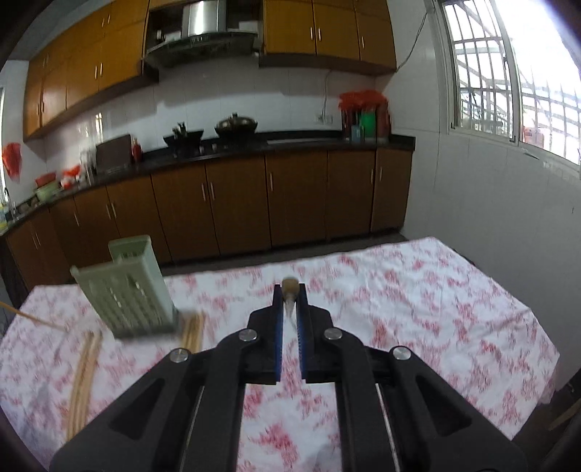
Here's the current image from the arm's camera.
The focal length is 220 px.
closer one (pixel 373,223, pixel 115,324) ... pixel 115,324
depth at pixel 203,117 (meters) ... 1.59
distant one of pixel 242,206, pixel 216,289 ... pixel 242,206
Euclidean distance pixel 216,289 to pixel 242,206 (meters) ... 1.11
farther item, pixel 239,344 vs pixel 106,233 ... pixel 106,233
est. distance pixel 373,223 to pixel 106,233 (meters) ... 2.11
